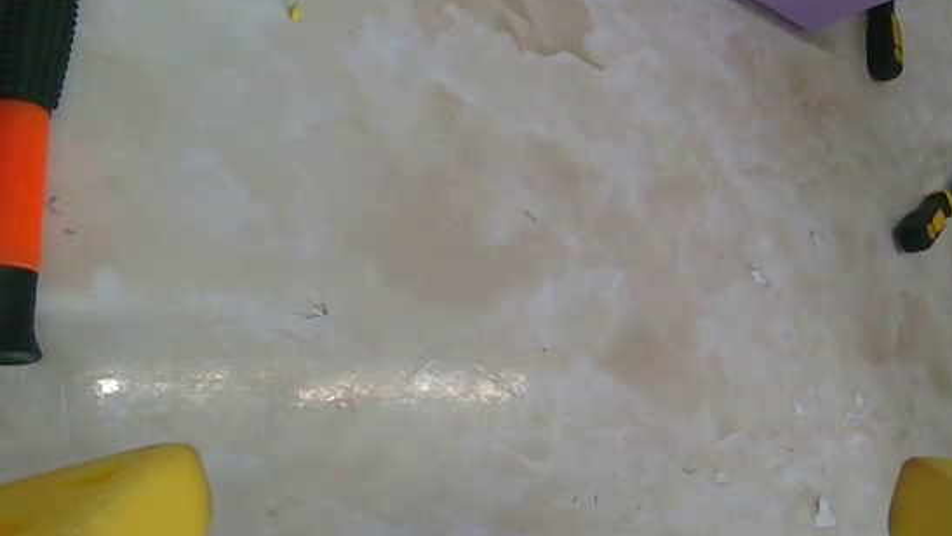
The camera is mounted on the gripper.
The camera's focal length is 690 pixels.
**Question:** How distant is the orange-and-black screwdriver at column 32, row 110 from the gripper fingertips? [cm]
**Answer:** 12.0

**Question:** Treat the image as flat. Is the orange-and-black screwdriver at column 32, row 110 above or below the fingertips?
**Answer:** above

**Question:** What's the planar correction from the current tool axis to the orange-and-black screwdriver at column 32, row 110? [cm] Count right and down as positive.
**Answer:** [-9.9, -3.7]

